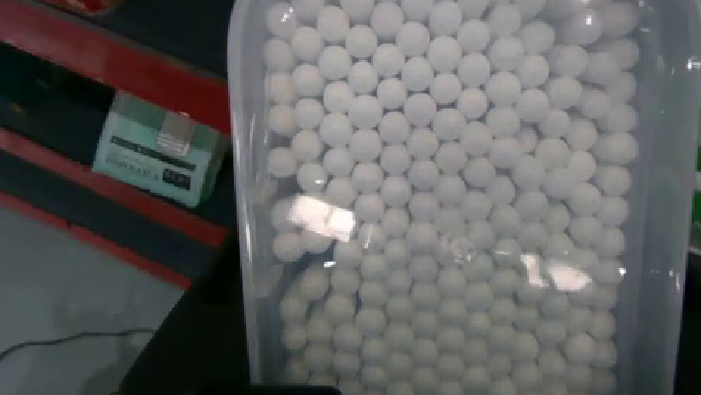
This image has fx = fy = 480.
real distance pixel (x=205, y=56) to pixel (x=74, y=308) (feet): 3.5
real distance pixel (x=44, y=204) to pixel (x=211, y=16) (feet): 3.4
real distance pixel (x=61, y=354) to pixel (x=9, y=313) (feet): 0.6
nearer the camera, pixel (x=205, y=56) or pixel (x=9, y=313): pixel (x=205, y=56)
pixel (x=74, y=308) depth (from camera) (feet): 4.0
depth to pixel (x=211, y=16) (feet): 1.2
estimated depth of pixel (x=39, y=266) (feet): 4.1
